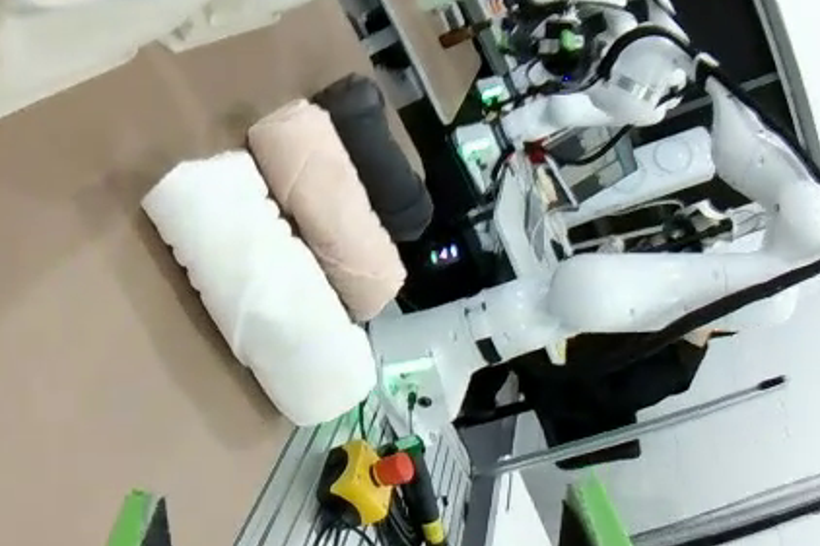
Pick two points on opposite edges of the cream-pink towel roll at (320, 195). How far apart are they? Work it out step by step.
Physical size ≈ 21.1 cm
Opposite edges: (278, 111), (379, 310)
Size in pixels = √((379 - 278)² + (310 - 111)²) = 223 px
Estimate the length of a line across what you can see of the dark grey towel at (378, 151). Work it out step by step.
Physical size ≈ 20.3 cm
Opposite edges: (338, 80), (422, 231)
Size in pixels = √((422 - 338)² + (231 - 80)²) = 173 px
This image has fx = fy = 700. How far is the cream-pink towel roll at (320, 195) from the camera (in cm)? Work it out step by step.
Distance from the camera = focal length · physical size / size in pixels = 700 · 21.1 / 223 = 66.2 cm
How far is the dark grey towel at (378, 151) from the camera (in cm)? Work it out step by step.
Distance from the camera = focal length · physical size / size in pixels = 700 · 20.3 / 173 = 82.1 cm
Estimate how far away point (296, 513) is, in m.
0.761
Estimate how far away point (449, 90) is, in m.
2.092
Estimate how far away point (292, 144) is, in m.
0.610
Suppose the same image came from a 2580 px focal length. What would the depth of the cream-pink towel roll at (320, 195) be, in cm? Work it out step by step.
Distance from the camera = focal length · physical size / size in pixels = 2580 · 21.1 / 223 = 244.1 cm
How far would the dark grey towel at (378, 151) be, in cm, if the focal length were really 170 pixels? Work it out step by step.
Distance from the camera = focal length · physical size / size in pixels = 170 · 20.3 / 173 = 19.9 cm
